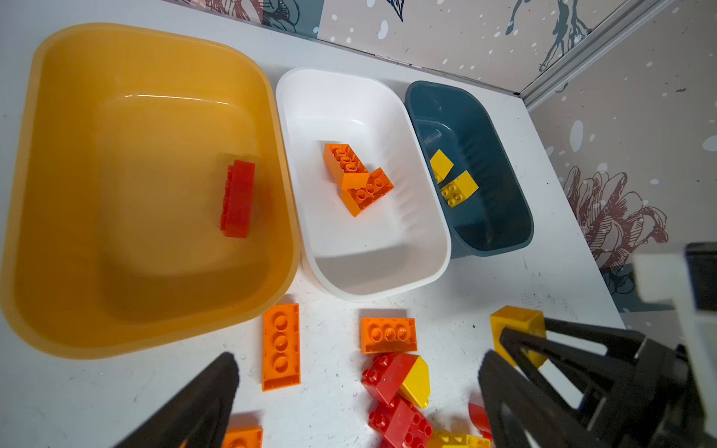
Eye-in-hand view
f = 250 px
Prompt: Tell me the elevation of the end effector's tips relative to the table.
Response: ~17.0 centimeters

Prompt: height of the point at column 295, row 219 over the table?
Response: ~6.7 centimeters

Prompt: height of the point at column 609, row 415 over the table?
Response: ~15.9 centimeters

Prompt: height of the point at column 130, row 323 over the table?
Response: ~0.0 centimeters

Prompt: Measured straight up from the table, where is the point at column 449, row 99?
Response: ~5.0 centimeters

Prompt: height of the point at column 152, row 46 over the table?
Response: ~5.6 centimeters

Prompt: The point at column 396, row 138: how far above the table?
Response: ~4.1 centimeters

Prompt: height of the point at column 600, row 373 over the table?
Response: ~16.2 centimeters

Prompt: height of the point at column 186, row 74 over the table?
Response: ~3.5 centimeters

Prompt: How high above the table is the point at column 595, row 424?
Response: ~15.0 centimeters

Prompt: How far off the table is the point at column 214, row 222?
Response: ~0.0 centimeters

